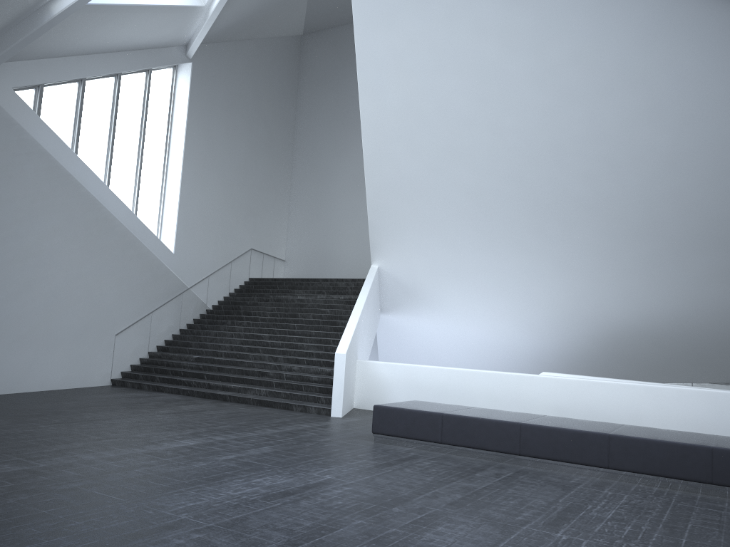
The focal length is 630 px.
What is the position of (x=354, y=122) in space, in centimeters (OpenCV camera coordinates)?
(-42, -618, 2593)

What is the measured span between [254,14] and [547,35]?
12.0 meters

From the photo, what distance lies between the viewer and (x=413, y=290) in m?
18.3

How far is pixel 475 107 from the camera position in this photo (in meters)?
12.6

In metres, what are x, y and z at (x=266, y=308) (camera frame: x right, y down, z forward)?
(-3.05, 1.08, 19.69)

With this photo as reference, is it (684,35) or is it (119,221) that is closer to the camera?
(684,35)

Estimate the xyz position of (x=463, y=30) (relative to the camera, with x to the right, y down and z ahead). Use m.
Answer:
(1.79, -4.44, 11.56)

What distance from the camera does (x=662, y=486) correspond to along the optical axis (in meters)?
7.69

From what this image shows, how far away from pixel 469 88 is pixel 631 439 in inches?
289

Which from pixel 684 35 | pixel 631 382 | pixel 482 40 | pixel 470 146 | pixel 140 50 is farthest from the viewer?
pixel 140 50

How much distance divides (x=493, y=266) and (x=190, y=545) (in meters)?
12.1

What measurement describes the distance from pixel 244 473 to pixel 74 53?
1132 centimetres

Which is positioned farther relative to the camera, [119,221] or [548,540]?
[119,221]

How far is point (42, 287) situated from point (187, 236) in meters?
6.00

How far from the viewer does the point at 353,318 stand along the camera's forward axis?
570 inches

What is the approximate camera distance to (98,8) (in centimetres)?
1250

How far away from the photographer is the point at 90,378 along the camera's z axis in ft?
50.0

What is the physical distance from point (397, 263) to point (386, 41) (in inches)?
267

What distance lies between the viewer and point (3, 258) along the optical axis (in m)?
12.6

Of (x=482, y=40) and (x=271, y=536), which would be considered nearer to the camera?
(x=271, y=536)

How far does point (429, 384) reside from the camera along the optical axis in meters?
13.5

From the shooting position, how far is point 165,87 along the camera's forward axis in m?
18.9

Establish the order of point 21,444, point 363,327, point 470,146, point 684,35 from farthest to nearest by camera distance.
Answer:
point 363,327
point 470,146
point 684,35
point 21,444
